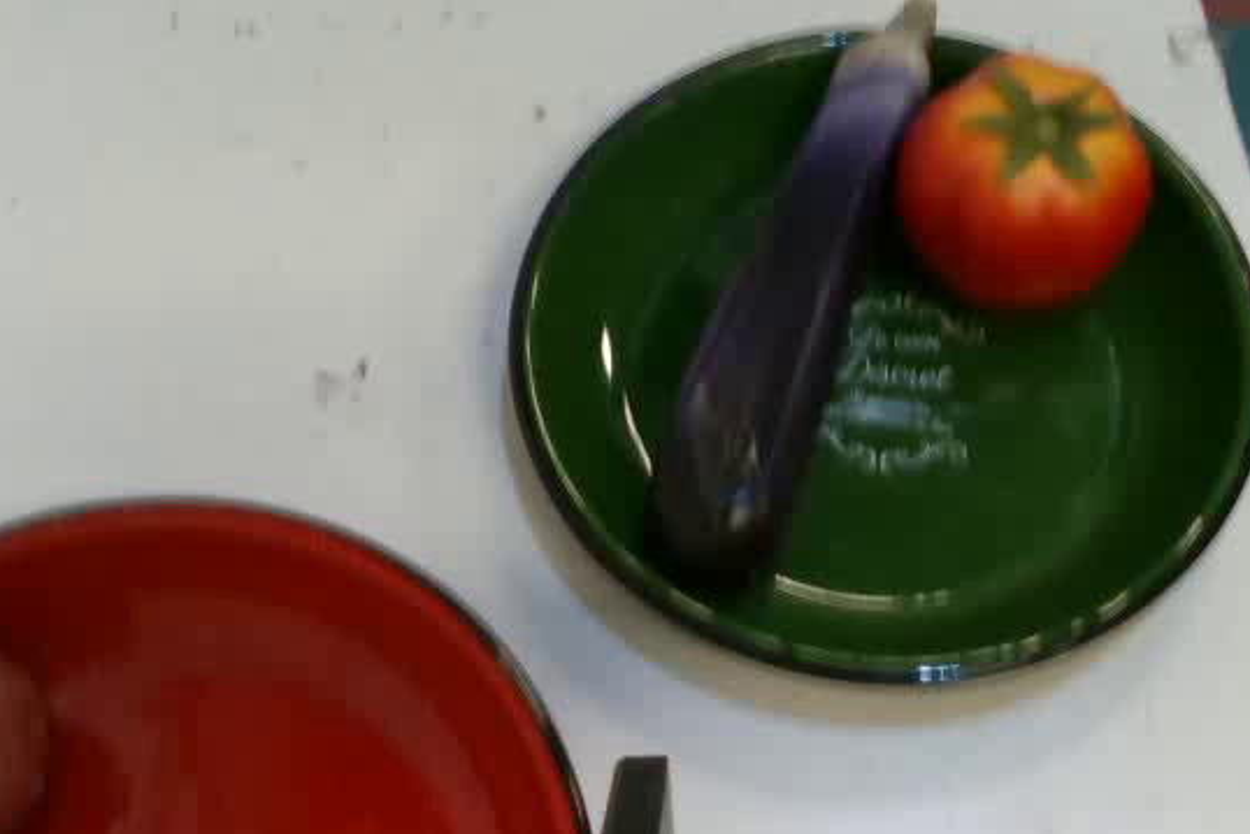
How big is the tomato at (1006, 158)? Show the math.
True size ≈ 7.2 cm
Edges: (958, 84), (1090, 286)
Size in the image = sqrt((1090 - 958)^2 + (286 - 84)^2) = 241 px
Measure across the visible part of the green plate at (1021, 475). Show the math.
True size ≈ 22.0 cm
Edges: (526, 259), (1242, 485)
Size in the image = sqrt((1242 - 526)^2 + (485 - 259)^2) = 751 px
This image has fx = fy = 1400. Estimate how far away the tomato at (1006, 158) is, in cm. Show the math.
Distance = focal length * true size / size in the image = 1400 * 7.2 / 241 = 41.8 cm
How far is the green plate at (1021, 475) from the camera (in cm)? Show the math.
Distance = focal length * true size / size in the image = 1400 * 22.0 / 751 = 41.0 cm
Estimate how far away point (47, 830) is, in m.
0.382
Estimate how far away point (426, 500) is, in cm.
43.1
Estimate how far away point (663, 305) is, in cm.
45.5
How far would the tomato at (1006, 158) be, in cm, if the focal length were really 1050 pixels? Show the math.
Distance = focal length * true size / size in the image = 1050 * 7.2 / 241 = 31.4 cm
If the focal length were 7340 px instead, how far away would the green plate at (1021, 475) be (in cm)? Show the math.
Distance = focal length * true size / size in the image = 7340 * 22.0 / 751 = 215.0 cm
